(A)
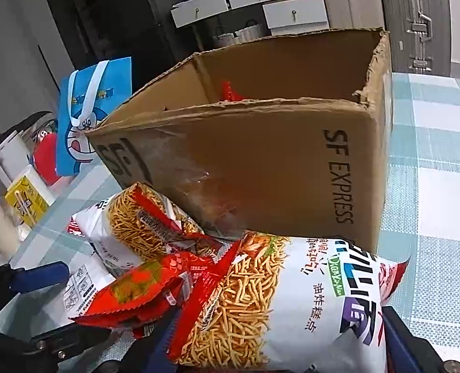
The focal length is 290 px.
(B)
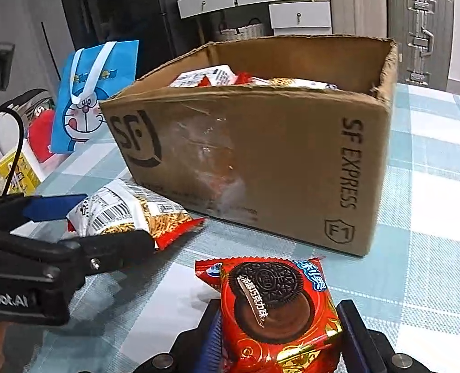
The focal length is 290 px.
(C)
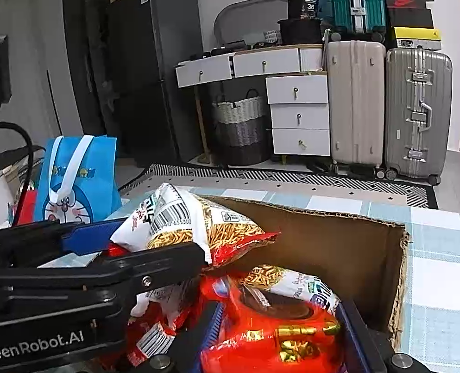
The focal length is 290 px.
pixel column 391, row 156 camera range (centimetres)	176.2
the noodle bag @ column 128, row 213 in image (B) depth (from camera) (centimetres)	18.0
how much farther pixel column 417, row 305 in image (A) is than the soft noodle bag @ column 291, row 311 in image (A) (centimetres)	2.9
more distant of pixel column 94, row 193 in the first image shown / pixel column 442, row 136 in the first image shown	pixel column 94, row 193 in the first image shown
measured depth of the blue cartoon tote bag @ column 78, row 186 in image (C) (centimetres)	56.0
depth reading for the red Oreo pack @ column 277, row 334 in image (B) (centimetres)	9.0
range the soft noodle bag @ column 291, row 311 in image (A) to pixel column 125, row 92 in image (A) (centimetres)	64.2
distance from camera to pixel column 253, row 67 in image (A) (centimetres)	28.4
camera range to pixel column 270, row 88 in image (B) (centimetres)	13.0
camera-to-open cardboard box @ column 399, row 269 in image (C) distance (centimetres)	13.1
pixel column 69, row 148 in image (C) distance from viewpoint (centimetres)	57.9
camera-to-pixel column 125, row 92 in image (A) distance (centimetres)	61.2
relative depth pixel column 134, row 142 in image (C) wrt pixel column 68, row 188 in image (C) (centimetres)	208.5
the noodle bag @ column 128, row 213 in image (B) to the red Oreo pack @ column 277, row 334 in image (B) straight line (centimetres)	12.8
